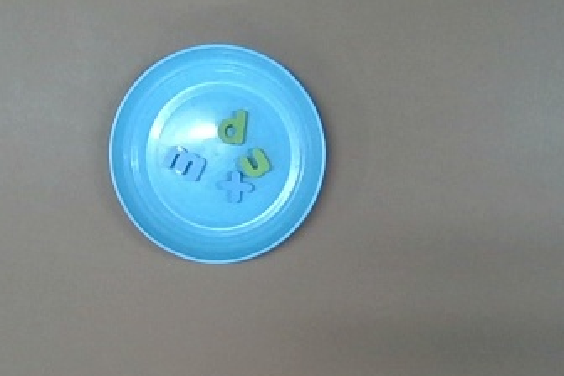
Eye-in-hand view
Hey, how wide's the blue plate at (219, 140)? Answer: 198 millimeters
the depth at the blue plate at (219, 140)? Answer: 612 millimeters
